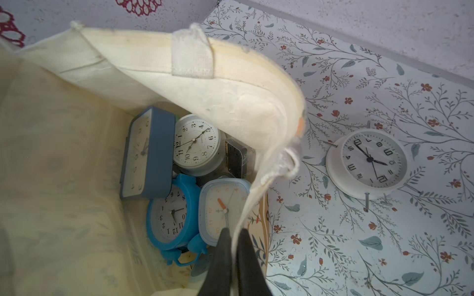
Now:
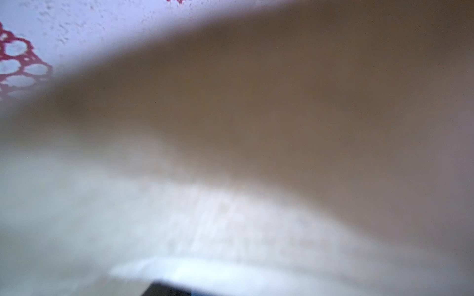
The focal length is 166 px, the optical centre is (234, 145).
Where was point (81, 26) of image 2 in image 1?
[56, 14]
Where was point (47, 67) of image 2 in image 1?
[19, 35]
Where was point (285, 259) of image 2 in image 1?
moved
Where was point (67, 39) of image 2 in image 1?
[42, 20]
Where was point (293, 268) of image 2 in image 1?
moved
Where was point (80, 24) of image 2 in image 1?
[56, 12]
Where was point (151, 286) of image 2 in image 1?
on the gripper
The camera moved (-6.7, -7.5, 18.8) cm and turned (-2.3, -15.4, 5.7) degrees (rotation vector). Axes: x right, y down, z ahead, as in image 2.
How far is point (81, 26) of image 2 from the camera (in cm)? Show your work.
Same point in image 1: (56, 14)
Lens distortion: small, but non-square pixels can throw off triangulation
Depth by eye ≈ 26.6 cm
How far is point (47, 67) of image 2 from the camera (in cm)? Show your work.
Same point in image 1: (19, 35)
Lens distortion: small, but non-square pixels can throw off triangulation
Depth by eye ≈ 26.3 cm
